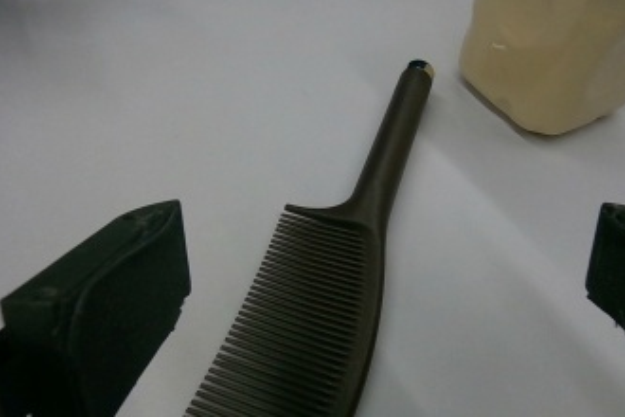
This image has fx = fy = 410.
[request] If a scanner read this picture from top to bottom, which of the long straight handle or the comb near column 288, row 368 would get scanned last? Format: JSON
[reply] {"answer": "the comb"}
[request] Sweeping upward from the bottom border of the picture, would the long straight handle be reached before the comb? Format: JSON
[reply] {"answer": "no"}
